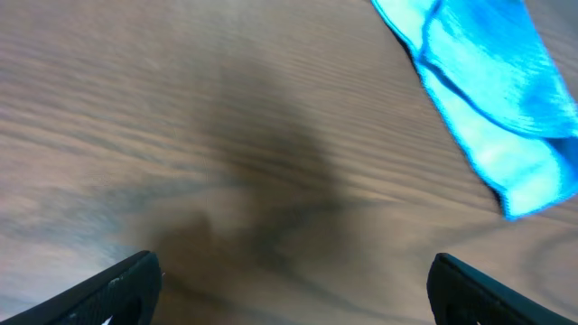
- What translation, sideways and vertical only, points the jaws at the cloth at x=492, y=80?
(a) left: 19 centimetres, down: 2 centimetres (b) left: 19 centimetres, up: 2 centimetres (c) right: 19 centimetres, down: 2 centimetres (d) right: 19 centimetres, up: 2 centimetres
- (d)
- how far forward along the gripper's pointing direction is the cloth at x=492, y=80 relative to the finger tips
(a) 5 centimetres (b) 21 centimetres (c) 9 centimetres (d) 13 centimetres
- (b)
